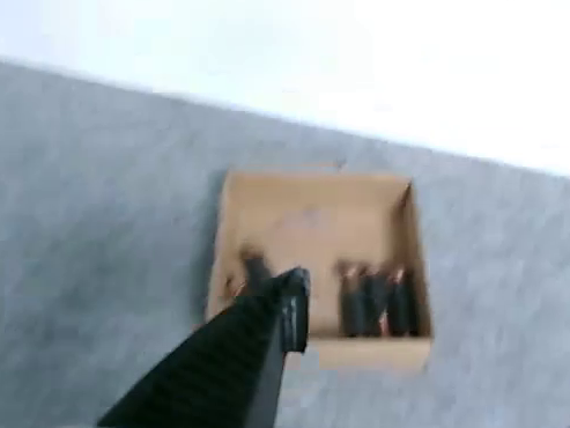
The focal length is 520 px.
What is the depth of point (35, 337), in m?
0.386
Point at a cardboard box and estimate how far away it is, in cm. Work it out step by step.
Position in the image: (310, 220)
Edges: (318, 359), (323, 174)
Span in the image = √((323 - 318)² + (359 - 174)²) = 185 px
Actual span ≈ 15.3 cm
Distance from the camera = focal length × actual span / span in the image = 520 × 15.3 / 185 = 43.0 cm
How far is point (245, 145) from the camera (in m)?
0.513
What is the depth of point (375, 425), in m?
0.367
